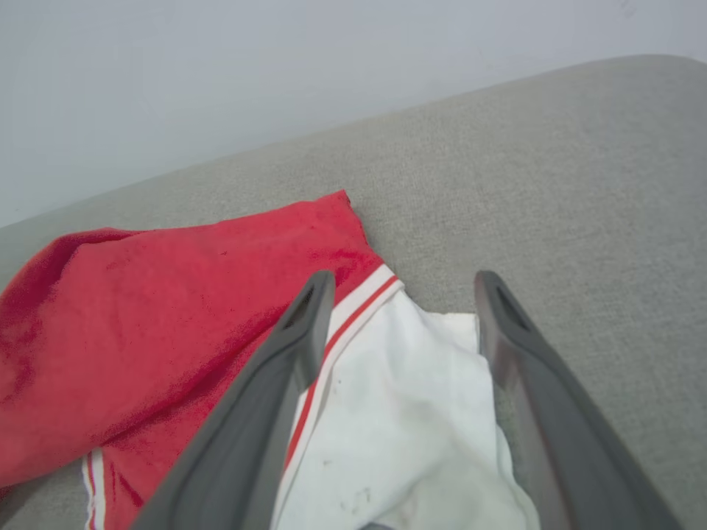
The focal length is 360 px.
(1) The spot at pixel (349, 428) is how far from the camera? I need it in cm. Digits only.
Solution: 15.7
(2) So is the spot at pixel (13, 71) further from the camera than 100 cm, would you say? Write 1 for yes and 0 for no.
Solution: 0
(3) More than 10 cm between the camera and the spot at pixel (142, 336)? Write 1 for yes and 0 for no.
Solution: 1
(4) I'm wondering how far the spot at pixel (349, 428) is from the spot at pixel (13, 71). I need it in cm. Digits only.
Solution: 74.1
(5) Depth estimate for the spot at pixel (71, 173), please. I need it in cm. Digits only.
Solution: 69.6
